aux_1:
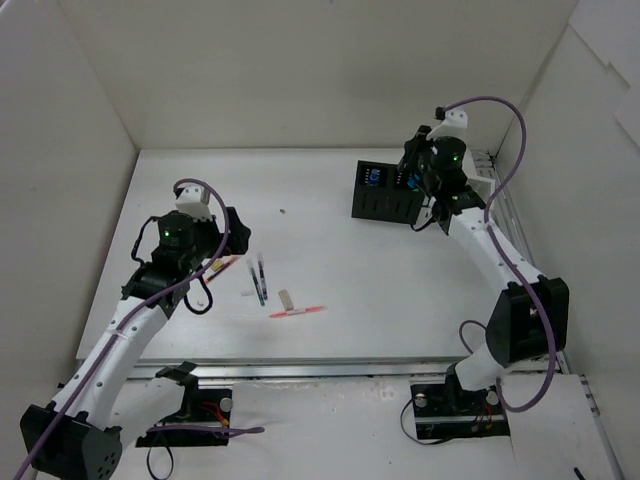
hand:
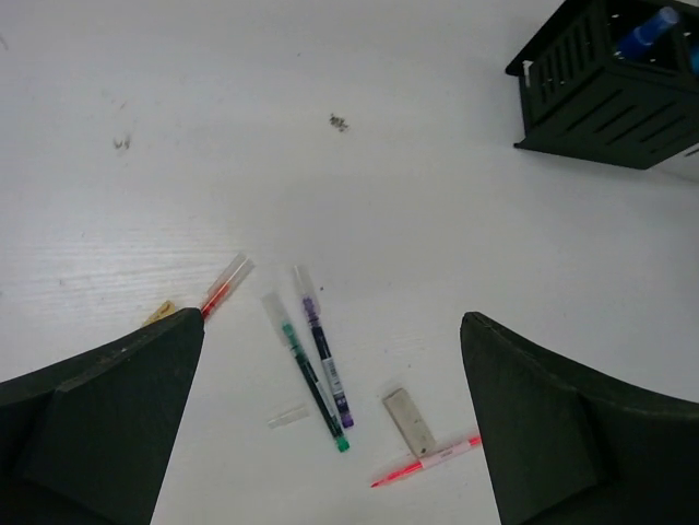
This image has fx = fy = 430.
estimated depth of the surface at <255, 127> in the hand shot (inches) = 15.8
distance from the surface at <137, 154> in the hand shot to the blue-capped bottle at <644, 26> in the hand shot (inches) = 17.9
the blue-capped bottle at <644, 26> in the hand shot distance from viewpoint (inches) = 14.6
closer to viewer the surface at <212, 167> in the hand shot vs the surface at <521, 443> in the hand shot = surface at <521, 443> in the hand shot
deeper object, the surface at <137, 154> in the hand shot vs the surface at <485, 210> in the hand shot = surface at <485, 210> in the hand shot
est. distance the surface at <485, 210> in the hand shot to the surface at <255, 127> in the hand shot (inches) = 9.6
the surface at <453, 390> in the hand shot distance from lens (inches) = 15.0
